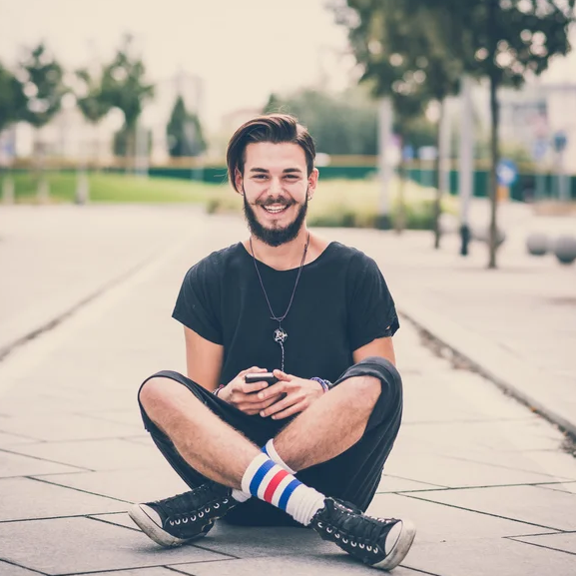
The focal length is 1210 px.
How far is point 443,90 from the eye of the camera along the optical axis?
23.2 m

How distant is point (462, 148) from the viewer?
72.2ft

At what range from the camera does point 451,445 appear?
586 cm

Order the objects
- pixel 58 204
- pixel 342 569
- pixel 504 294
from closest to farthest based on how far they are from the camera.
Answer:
pixel 342 569
pixel 504 294
pixel 58 204

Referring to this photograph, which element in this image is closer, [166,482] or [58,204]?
[166,482]

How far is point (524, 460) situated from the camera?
18.2 feet

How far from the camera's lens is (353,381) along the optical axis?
12.4 feet

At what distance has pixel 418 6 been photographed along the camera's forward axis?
1452cm

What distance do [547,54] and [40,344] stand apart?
948cm

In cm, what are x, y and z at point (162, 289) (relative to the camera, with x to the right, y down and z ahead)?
(-150, 2, 1440)

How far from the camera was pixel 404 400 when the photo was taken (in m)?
7.19

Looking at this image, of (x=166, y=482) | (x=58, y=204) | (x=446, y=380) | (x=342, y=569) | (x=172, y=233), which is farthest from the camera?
(x=58, y=204)

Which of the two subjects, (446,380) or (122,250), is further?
(122,250)

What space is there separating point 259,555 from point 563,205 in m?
52.5

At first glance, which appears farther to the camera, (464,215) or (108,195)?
(108,195)

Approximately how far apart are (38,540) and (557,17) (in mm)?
13326

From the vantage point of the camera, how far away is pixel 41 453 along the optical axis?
5.59m

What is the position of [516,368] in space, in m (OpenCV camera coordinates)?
(1.53, 0.54, 8.08)

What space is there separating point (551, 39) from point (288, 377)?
13.3 metres

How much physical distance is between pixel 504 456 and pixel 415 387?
6.97ft

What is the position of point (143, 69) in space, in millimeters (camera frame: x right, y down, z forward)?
(-8585, -12966, 71758)

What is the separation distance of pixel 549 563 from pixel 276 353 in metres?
1.12

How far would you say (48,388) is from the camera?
755cm
